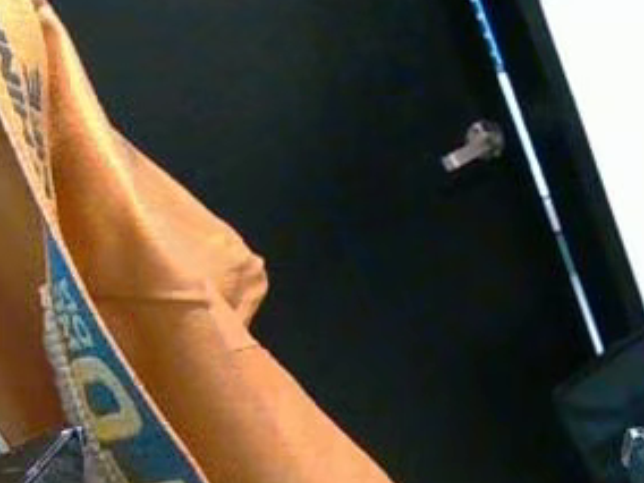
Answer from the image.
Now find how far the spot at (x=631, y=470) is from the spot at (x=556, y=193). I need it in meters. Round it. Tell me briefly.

The distance is about 1.3 meters.

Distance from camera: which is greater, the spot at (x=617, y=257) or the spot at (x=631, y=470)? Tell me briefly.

It's the spot at (x=617, y=257).

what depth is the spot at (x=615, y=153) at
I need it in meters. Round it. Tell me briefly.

Close to 1.3 meters.

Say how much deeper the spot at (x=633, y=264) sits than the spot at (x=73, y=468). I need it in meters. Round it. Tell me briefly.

Approximately 1.2 meters.

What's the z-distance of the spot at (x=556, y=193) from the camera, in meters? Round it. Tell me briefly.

1.4 meters from the camera.

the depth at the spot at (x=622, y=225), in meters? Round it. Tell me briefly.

Its depth is about 1.3 meters.

